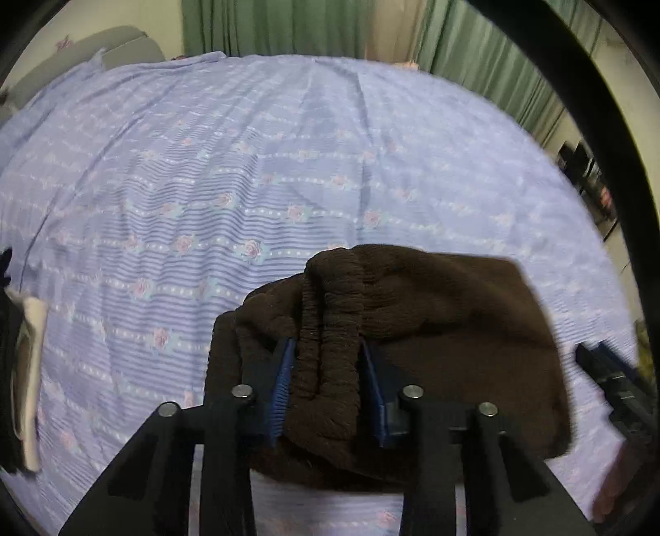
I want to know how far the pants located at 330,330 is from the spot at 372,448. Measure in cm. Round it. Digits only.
6
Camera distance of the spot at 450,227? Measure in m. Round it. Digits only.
0.25
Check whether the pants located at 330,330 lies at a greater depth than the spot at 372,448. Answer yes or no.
Yes
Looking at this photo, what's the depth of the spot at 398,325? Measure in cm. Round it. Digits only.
14
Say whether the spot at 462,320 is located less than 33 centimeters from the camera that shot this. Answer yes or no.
Yes
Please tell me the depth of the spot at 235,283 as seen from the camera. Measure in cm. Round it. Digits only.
19
